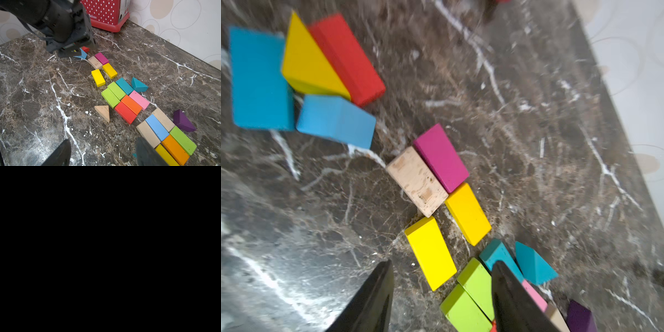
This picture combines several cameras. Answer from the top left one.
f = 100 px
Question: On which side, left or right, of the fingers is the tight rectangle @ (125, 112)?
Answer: right

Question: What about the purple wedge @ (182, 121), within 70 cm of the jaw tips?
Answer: yes

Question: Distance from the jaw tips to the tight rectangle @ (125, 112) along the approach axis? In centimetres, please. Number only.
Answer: 16.2

